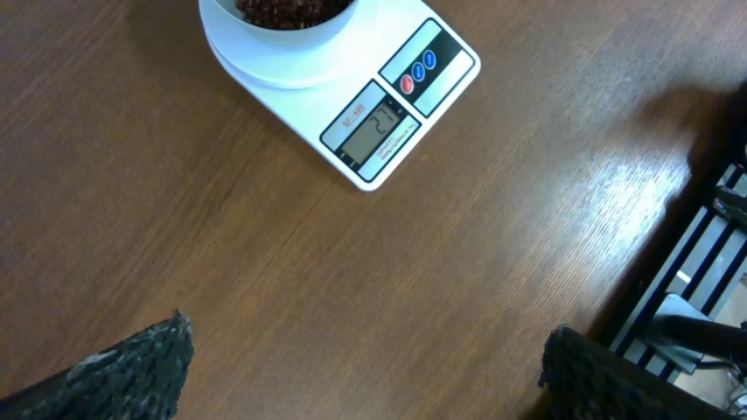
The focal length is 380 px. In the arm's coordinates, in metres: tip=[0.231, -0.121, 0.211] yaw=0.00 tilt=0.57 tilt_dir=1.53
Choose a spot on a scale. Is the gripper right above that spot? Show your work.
Scale: at (358, 77)
Where the gripper would land: (366, 280)
Gap right in the picture ~ -0.008 m
Gap up in the picture ~ 0.165 m
Picture right, in the arm's axes = (cos(yaw), sin(yaw)) = (cos(0.00), sin(0.00)) = (1.000, 0.000)
Picture up, in the arm's axes = (-sin(yaw), cos(yaw)) = (0.000, 1.000)
Move = gap right * picture right + gap up * picture up = -0.008 * (1.000, 0.000) + 0.165 * (0.000, 1.000) = (-0.008, 0.165) m
Goal = tip + move = (0.231, -0.121) + (-0.008, 0.165) = (0.223, 0.044) m
Length of the move = sqrt((-0.008)**2 + 0.165**2) = 0.165 m
Lined up (within 0.02 m)? 0.165 >= 0.02, so no
